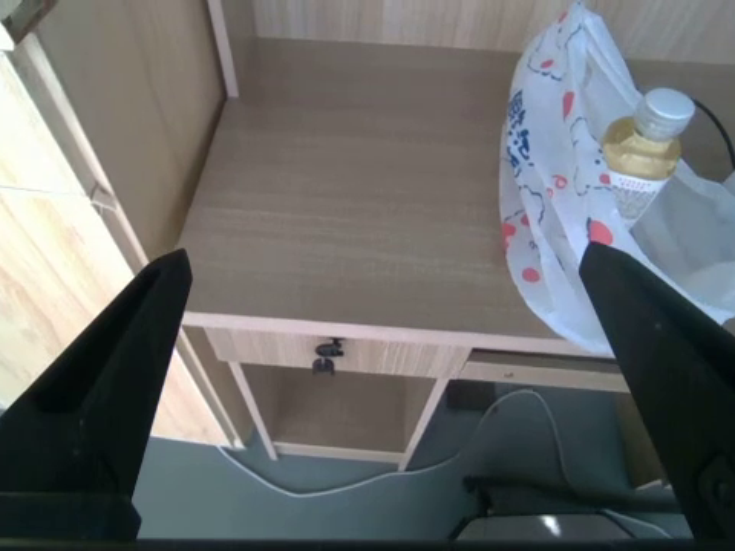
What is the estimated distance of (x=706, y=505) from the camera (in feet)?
0.291

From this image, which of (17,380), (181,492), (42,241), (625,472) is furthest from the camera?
(625,472)

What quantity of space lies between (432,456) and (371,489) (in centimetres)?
14.3

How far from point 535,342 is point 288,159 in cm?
32.4

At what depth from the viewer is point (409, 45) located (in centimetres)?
71.3

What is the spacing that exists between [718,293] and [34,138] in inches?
21.01

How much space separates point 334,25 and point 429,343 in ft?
1.531

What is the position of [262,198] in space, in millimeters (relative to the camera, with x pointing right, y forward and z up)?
(-113, 540, 82)

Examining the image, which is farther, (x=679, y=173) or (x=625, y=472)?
(x=625, y=472)

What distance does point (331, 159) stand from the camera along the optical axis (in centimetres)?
58.0

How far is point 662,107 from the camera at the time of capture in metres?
0.395

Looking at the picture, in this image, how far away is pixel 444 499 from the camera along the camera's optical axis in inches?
39.72

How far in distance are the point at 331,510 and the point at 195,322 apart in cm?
66.8

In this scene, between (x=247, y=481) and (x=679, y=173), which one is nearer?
(x=679, y=173)

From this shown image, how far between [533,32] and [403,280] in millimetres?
426

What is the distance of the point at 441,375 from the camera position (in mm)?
578

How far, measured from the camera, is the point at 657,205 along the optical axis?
545 mm

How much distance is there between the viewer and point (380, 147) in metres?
0.597

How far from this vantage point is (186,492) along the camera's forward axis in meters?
0.980

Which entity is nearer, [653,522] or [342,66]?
[342,66]

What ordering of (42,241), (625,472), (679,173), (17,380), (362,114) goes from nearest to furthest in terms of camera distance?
1. (42,241)
2. (679,173)
3. (362,114)
4. (17,380)
5. (625,472)

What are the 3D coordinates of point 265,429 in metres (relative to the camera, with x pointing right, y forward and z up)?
(-0.173, 0.848, -0.260)

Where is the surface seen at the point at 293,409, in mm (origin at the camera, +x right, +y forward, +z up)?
(-146, 978, -260)
